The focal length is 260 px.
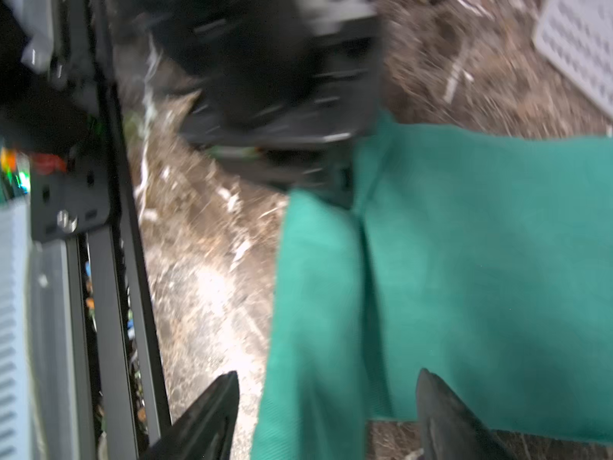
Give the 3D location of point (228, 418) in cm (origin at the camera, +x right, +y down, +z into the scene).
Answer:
(-2.6, 5.9, 8.7)

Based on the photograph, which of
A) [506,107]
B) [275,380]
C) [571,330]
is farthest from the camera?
[506,107]

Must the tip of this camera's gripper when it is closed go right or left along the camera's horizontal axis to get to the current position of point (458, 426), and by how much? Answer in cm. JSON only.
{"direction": "right", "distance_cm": 3.2}

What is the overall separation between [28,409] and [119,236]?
13.0 cm

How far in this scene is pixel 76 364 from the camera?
0.210 metres

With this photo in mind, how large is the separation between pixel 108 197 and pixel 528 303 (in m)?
0.353

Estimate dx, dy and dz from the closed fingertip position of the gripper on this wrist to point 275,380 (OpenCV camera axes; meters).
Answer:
(-0.024, 0.025, 0.048)

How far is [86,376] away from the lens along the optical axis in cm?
20.8

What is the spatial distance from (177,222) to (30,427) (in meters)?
0.169

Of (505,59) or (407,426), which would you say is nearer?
(407,426)

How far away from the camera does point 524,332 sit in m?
0.167

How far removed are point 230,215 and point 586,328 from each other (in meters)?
0.284

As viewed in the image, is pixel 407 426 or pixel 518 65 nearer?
pixel 407 426

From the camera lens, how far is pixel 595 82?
0.240 meters

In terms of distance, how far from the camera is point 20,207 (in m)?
0.261

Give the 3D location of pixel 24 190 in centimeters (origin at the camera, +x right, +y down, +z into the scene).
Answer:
(-26.1, -3.4, 25.8)

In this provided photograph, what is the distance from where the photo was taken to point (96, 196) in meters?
0.248

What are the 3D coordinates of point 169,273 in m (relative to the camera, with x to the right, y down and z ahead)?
(-0.117, 0.035, 0.230)

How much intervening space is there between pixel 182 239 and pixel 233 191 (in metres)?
0.060

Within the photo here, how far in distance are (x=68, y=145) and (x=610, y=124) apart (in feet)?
1.670

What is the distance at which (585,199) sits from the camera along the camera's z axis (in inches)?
7.37

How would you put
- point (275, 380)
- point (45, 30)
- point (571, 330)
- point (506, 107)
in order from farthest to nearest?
point (45, 30), point (506, 107), point (571, 330), point (275, 380)

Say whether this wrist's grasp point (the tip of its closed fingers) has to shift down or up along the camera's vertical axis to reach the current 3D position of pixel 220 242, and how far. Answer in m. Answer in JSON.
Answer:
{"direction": "up", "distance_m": 0.042}

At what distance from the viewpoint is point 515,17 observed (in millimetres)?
281

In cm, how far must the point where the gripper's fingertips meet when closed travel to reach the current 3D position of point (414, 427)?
12.9

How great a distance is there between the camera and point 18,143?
24.0cm

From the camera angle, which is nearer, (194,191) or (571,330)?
(571,330)
